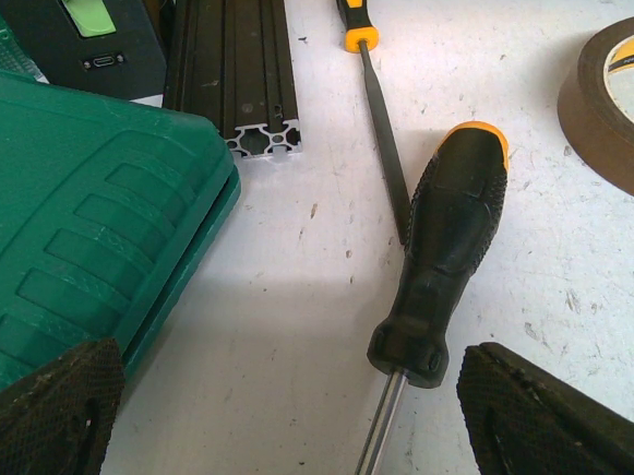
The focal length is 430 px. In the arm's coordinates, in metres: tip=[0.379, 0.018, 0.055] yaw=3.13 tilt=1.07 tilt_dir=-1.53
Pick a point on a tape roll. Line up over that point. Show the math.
Tape roll: pixel (596, 97)
Spot straight below the gripper: (309, 410)
Error right in the picture ~ 0.117 m
Error up in the picture ~ 0.106 m
Picture right, in the arm's axes = (cos(yaw), sin(yaw)) = (cos(3.13), sin(3.13)) = (-1.000, 0.012)
Picture up, in the arm's axes = (-sin(yaw), cos(yaw)) = (-0.012, -1.000)
Move = error right * picture right + error up * picture up = 0.117 * (-1.000, 0.012) + 0.106 * (-0.012, -1.000) = (-0.118, -0.105) m
Goal = tip + move = (0.379, 0.018) + (-0.118, -0.105) = (0.261, -0.087) m
Length of the move = sqrt((-0.118)**2 + (-0.105)**2) = 0.158 m
Lined up to begin with (within 0.02 m)? 0.158 >= 0.02, so no
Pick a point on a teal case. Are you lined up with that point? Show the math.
Teal case: pixel (82, 202)
Spot straight below the gripper: (309, 410)
Error right in the picture ~ -0.063 m
Error up in the picture ~ 0.048 m
Picture right, in the arm's axes = (cos(yaw), sin(yaw)) = (cos(3.13), sin(3.13)) = (-1.000, 0.012)
Picture up, in the arm's axes = (-sin(yaw), cos(yaw)) = (-0.012, -1.000)
Move = error right * picture right + error up * picture up = -0.063 * (-1.000, 0.012) + 0.048 * (-0.012, -1.000) = (0.062, -0.049) m
Goal = tip + move = (0.379, 0.018) + (0.062, -0.049) = (0.441, -0.031) m
Length of the move = sqrt(0.062**2 + (-0.049)**2) = 0.079 m
Lined up (within 0.02 m)? 0.079 >= 0.02, so no
